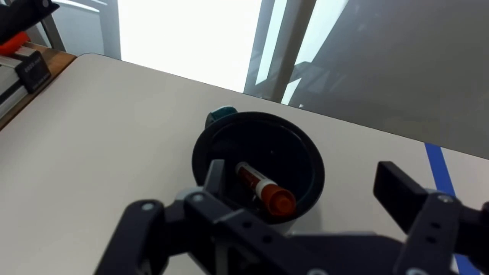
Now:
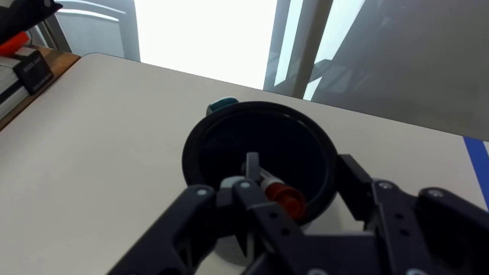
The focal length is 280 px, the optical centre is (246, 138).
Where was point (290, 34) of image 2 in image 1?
[272, 35]
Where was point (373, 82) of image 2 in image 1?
[349, 84]
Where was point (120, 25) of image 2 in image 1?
[101, 17]
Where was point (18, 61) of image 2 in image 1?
[19, 61]
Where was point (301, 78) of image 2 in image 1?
[282, 78]
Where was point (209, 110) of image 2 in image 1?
[211, 117]
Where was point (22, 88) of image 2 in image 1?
[22, 87]
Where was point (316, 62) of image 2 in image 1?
[296, 64]
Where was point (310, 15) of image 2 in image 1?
[292, 18]
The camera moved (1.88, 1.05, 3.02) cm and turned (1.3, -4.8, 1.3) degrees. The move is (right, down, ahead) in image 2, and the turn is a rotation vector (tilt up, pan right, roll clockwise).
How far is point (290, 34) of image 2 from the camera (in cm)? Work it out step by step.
Same point in image 1: (272, 35)
Lens distortion: small
Corrected for the turn = (272, 35) rotated by (-1.3, 4.8, -1.3) degrees = (293, 40)
Shift in y = 40 - 34 = 6 px, too small to triangulate
Estimated depth ≈ 102.6 cm
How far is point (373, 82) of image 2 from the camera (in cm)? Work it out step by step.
Same point in image 1: (349, 84)
Lens distortion: small
Corrected for the turn = (349, 84) rotated by (-1.3, 4.8, -1.3) degrees = (375, 86)
Shift in y = 86 - 82 = 4 px, too small to triangulate
Estimated depth ≈ 108.3 cm
